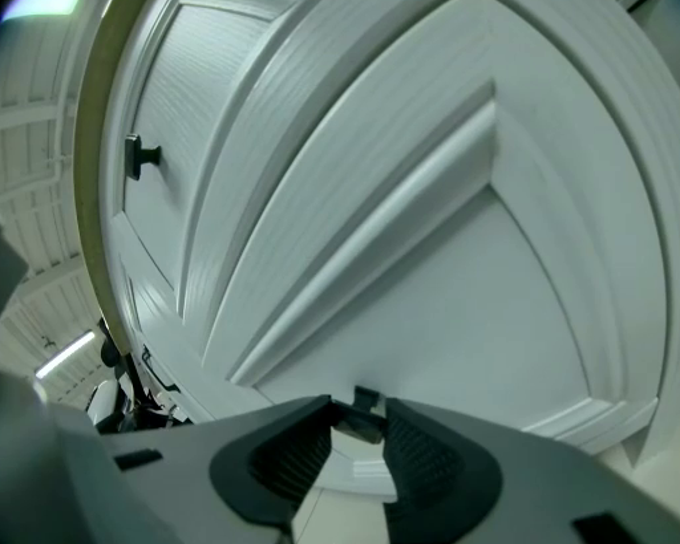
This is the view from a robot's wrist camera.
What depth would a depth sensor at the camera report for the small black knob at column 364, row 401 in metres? 0.101
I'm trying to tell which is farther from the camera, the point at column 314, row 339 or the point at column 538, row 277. point at column 314, row 339
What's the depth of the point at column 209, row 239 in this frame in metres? 0.097
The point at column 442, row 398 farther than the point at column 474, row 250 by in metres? 0.024
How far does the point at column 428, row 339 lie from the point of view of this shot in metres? 0.077
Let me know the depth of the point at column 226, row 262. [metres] 0.098
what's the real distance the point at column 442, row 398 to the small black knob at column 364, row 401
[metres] 0.045
